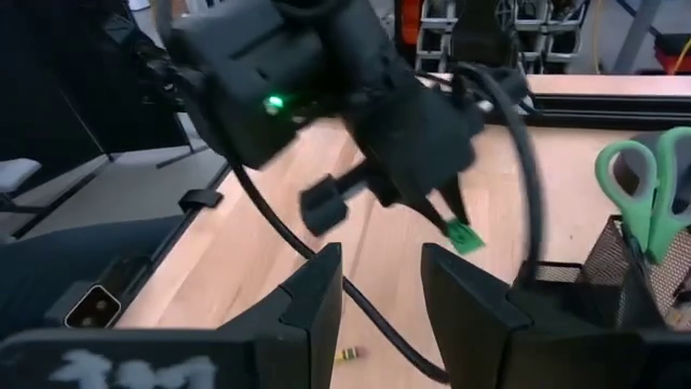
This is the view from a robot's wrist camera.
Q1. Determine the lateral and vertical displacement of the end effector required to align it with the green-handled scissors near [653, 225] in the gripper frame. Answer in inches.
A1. You'd move 8.5 inches to the right and 2.1 inches down.

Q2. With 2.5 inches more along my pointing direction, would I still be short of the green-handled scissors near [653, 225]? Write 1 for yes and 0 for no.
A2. 1

